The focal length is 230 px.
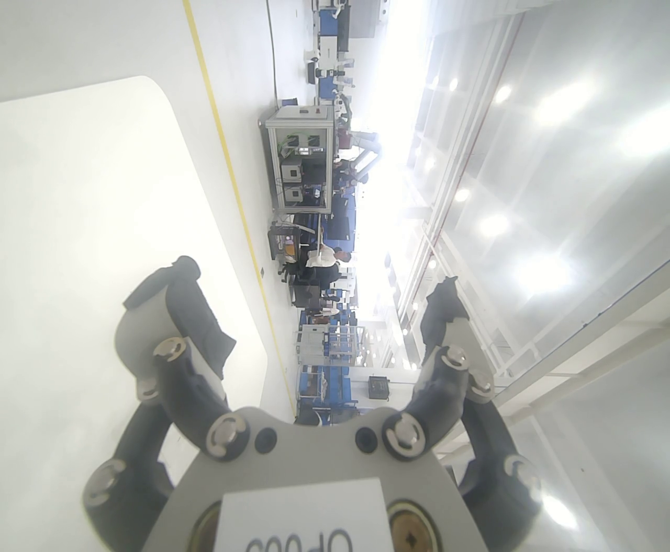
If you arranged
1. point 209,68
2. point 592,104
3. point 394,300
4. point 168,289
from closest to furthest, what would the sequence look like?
point 168,289 < point 209,68 < point 592,104 < point 394,300

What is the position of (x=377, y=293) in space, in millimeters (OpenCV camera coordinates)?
(1738, 602, 7297)

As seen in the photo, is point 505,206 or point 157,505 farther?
point 505,206

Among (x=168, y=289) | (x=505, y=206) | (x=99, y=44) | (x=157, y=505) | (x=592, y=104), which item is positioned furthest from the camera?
(x=505, y=206)

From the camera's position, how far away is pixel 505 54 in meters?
3.903

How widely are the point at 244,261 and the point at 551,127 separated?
4.370 metres

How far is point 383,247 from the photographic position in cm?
696.9

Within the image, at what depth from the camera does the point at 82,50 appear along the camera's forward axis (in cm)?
81.0

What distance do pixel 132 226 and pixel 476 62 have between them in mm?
6623

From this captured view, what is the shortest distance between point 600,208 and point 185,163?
3.926m

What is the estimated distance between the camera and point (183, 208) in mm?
414

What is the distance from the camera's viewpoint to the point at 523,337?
3.540 m

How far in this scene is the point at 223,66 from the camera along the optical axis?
5.847 feet

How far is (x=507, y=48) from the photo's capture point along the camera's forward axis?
151.78 inches

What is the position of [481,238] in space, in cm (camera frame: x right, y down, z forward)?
(318.5, -71.3, 465.9)

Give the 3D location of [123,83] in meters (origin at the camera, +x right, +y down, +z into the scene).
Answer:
(-0.251, -0.241, 0.296)

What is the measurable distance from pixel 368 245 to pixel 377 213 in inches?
36.96

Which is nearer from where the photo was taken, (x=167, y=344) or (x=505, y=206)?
(x=167, y=344)

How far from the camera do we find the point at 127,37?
949 mm

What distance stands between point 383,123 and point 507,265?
509.8 centimetres

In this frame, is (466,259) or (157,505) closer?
(157,505)

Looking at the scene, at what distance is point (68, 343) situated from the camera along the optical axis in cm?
23.4

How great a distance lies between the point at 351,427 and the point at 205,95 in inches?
83.43
